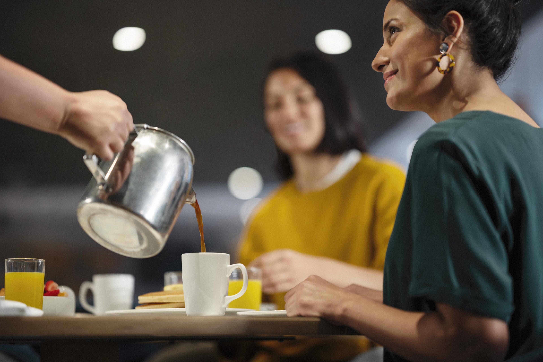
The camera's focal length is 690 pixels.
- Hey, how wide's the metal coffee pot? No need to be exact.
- Width-wise, the metal coffee pot comes in at 167 millimeters.
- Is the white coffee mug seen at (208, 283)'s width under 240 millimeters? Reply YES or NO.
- YES
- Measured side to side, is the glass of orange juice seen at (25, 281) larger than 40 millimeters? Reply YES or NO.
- YES
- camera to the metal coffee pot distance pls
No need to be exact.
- The depth of the metal coffee pot is 1018 millimeters.
